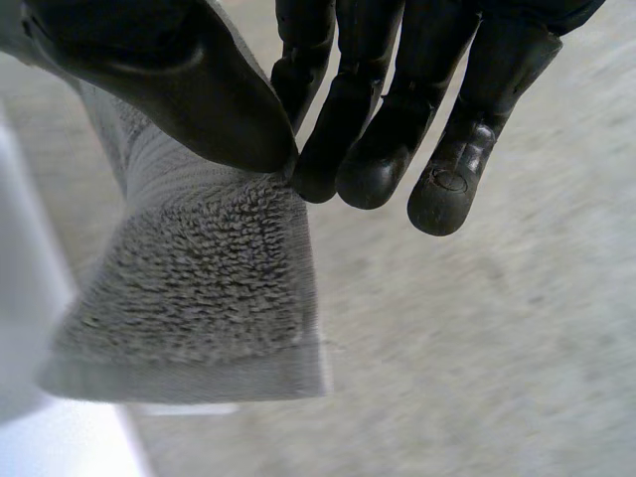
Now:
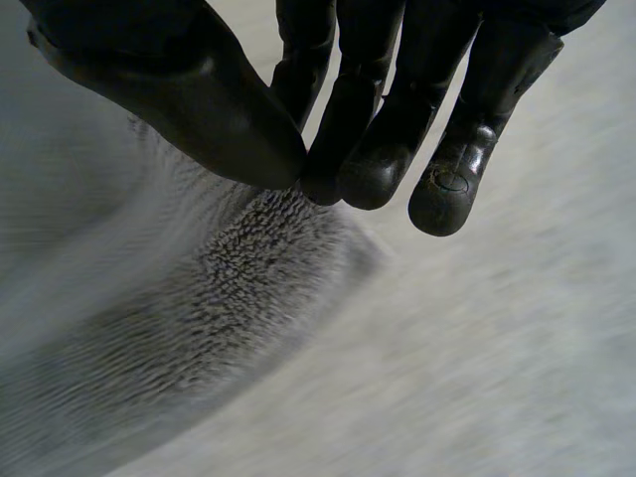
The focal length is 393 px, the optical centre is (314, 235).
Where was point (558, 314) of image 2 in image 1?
out of view
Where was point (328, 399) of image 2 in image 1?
[529, 420]
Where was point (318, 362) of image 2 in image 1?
[514, 380]
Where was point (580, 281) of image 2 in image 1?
out of view
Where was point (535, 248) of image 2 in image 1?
out of view
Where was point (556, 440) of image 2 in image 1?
out of view
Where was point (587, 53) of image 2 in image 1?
out of view
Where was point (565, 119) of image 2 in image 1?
out of view
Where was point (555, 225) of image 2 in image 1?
out of view
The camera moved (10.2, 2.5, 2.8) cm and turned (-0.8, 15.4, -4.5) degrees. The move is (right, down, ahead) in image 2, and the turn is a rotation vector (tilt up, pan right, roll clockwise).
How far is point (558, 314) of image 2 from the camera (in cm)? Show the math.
Match in image 1: out of view, so can't triangulate
Depth ≈ 67.3 cm
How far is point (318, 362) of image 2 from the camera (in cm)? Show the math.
Match in image 1: (514, 380)
Lens distortion: small
Without the rotation = (514, 380) rotated by (0.8, -15.4, 4.5) degrees = (384, 371)
Parallax in x = 384 − 318 = 66 px
Pixels from centre = 384 − 314 = 70 px
Depth = (focal length × move right − pixels from centre × move ahead) / parallax = (393 × 10.2 − 70 × 2.8) / 66 = (4008.6 − 196) / 66 = 3812.6 / 66 = 57.8 cm
